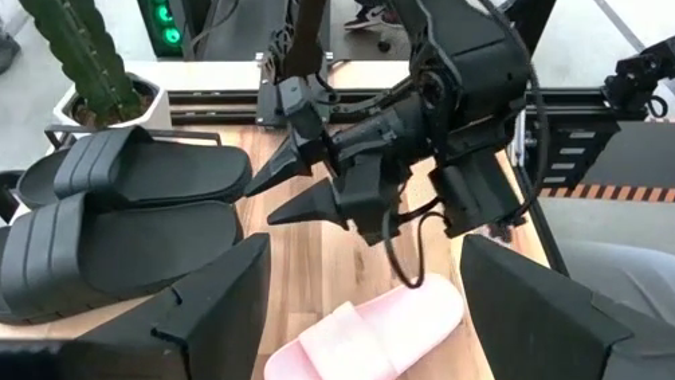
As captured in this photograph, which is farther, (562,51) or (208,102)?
(562,51)

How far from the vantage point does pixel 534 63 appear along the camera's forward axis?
236.6 centimetres

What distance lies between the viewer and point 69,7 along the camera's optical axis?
1.532 ft

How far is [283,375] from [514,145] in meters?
0.52

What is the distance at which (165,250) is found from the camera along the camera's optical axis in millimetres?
443

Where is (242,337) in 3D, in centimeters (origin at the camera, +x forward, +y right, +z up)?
(8.1, -1.8, -2.7)

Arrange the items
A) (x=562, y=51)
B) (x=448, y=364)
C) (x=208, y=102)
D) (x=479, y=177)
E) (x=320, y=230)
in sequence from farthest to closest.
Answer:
(x=562, y=51) > (x=208, y=102) > (x=320, y=230) > (x=448, y=364) > (x=479, y=177)

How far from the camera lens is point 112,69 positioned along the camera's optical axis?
1.789 feet

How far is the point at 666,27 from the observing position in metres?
2.63

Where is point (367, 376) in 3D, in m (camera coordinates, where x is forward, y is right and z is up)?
(0.473, 0.032, -0.202)

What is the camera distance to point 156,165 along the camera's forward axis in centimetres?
48.4

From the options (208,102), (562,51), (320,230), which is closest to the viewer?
(320,230)

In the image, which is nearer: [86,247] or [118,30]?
[86,247]

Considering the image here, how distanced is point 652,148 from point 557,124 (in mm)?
1558

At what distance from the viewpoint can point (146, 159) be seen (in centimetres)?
48.8

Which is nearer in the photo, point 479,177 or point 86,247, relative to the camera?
point 479,177

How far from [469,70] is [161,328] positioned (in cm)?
29.0

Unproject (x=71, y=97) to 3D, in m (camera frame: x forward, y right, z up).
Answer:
(0.588, -0.364, 0.127)

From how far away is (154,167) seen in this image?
483 millimetres

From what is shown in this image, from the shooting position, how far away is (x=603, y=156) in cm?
191.1

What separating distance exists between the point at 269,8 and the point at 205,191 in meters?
2.36

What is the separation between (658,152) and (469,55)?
6.956 ft

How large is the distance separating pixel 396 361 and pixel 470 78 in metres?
0.31
